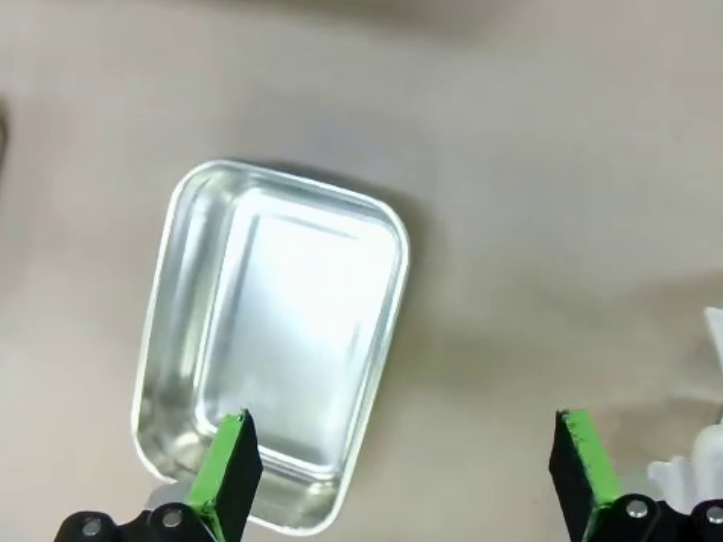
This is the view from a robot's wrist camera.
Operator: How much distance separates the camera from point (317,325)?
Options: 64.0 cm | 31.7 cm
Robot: 31.7 cm
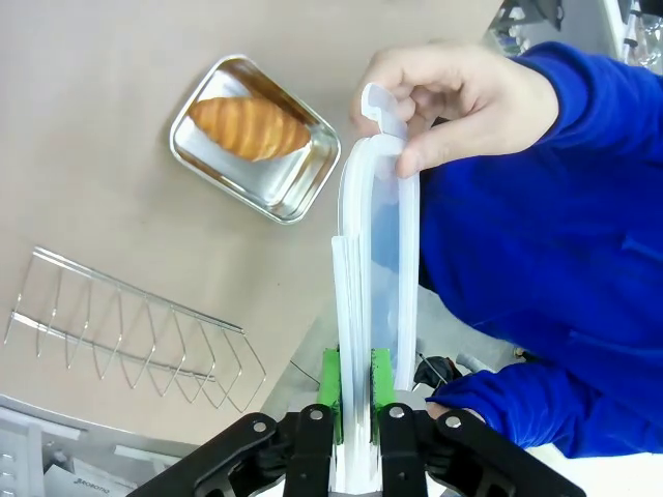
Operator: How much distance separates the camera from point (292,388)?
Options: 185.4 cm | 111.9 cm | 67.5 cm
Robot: 185.4 cm
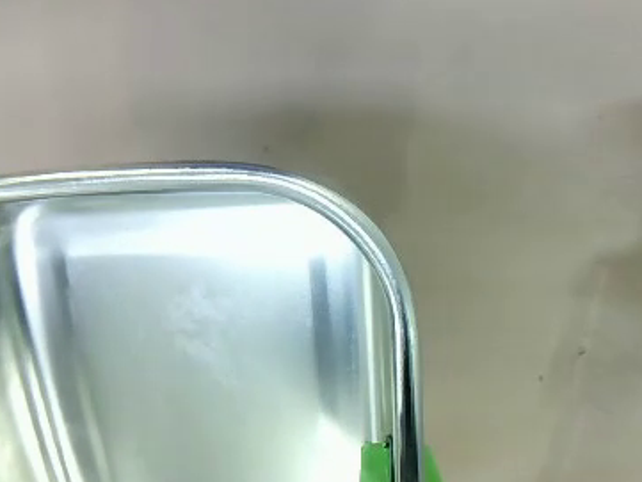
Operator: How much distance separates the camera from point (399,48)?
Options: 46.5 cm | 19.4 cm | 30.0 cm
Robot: 30.0 cm
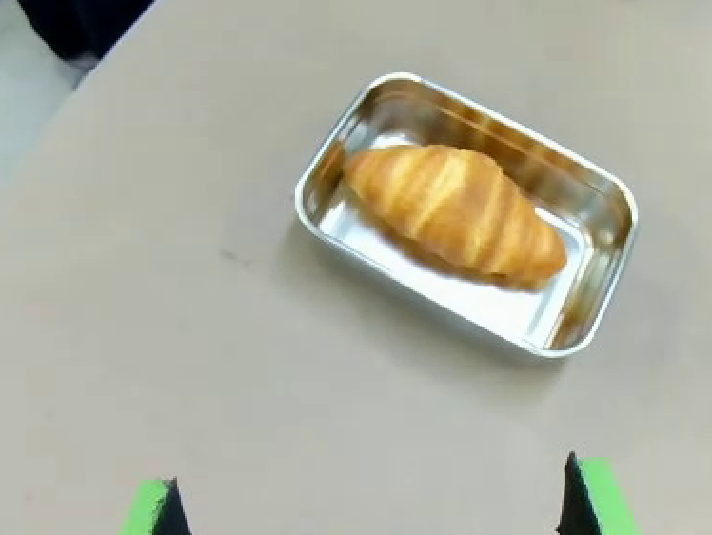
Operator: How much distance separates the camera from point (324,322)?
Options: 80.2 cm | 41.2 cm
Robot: 41.2 cm
